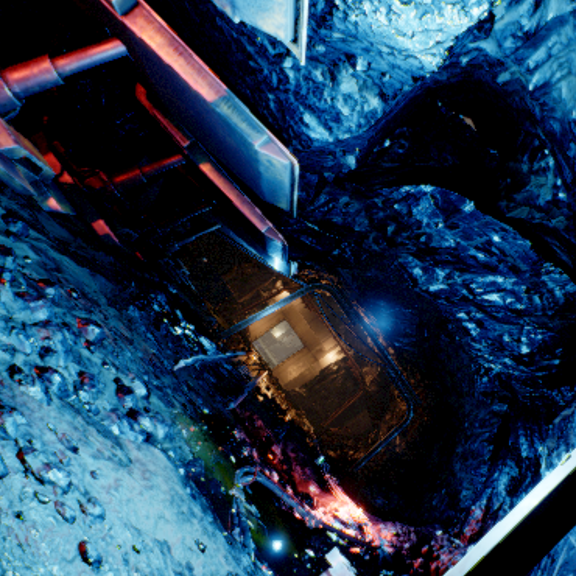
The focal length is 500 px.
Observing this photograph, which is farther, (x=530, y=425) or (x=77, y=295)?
(x=530, y=425)

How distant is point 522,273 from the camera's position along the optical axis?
19.3ft

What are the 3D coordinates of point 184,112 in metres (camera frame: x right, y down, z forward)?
(-1.05, -1.83, 5.80)

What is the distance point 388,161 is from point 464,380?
5.65 metres

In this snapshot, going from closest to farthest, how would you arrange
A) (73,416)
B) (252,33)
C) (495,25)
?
(73,416)
(495,25)
(252,33)

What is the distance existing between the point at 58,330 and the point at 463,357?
8668 millimetres

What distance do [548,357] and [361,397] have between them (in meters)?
20.0

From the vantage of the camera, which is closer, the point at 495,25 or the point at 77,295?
the point at 495,25

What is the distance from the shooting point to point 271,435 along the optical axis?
9944 mm

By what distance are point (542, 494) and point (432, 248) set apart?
177 inches

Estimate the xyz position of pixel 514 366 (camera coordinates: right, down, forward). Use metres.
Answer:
(3.04, 1.05, 6.23)

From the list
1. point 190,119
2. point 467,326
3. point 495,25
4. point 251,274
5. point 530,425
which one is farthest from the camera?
point 251,274

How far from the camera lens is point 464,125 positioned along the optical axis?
6807mm

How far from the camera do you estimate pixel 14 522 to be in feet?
6.20

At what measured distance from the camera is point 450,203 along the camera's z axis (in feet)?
20.1

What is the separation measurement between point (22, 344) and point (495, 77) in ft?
13.7

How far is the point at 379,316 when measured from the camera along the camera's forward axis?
12.5m

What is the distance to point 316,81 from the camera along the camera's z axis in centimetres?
395

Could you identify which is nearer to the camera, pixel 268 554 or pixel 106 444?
pixel 106 444

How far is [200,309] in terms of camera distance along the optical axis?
14589 millimetres

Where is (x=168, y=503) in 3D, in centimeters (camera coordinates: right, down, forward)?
(-75, 140, 322)

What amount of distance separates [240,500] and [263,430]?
4.16 metres

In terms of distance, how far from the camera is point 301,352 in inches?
1061
